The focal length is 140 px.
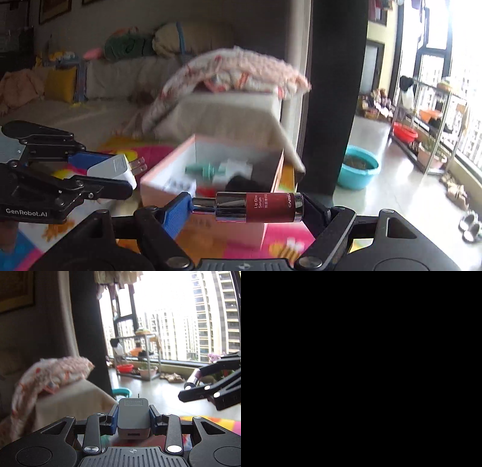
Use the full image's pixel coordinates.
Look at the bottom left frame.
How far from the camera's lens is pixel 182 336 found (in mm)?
2232

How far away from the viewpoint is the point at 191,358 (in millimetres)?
2203

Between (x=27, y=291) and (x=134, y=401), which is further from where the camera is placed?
(x=27, y=291)

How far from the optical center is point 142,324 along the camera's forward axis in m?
2.696

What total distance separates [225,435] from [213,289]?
2.313 m

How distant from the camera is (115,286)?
187.1 cm

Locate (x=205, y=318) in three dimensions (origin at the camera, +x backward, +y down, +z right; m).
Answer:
(-1.847, -0.820, 1.325)

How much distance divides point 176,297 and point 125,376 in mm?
1769

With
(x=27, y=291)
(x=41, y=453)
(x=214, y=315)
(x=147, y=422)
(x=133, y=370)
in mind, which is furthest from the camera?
(x=133, y=370)

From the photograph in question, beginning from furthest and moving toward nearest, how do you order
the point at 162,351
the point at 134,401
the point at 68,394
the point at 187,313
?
the point at 162,351 > the point at 187,313 > the point at 68,394 > the point at 134,401

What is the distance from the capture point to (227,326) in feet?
5.123

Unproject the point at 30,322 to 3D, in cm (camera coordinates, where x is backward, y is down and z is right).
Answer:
(-97.1, -39.4, -76.7)

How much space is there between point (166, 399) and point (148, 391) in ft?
1.164

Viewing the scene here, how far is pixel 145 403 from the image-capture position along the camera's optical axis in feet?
0.463

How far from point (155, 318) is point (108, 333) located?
1581 millimetres

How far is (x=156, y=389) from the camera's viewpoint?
1960 mm

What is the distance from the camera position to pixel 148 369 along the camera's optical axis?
2.259m

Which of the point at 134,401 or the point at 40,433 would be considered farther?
the point at 134,401

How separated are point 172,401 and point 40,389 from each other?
1.471 metres

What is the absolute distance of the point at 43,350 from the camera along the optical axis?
39.24 inches

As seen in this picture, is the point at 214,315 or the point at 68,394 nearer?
the point at 68,394

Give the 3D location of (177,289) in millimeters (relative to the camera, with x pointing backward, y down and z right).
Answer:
(-1961, -1361, 919)

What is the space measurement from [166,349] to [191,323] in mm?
689
